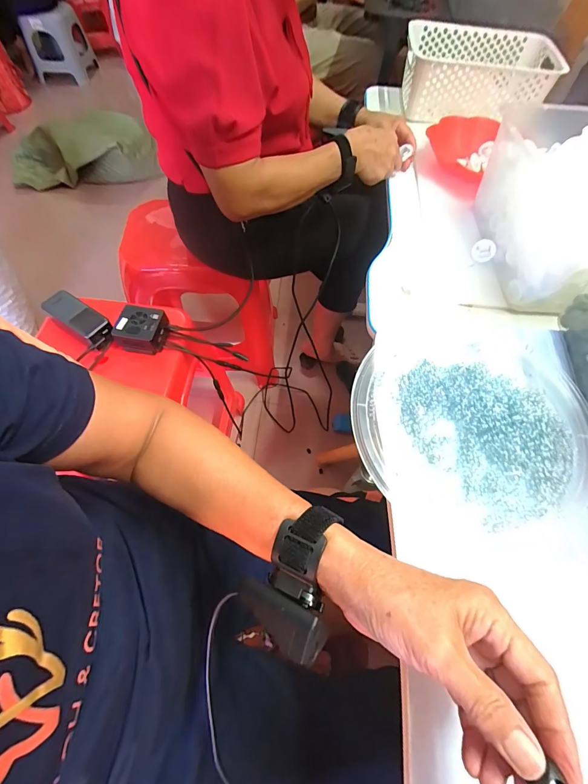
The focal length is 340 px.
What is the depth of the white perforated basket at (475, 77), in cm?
70.8
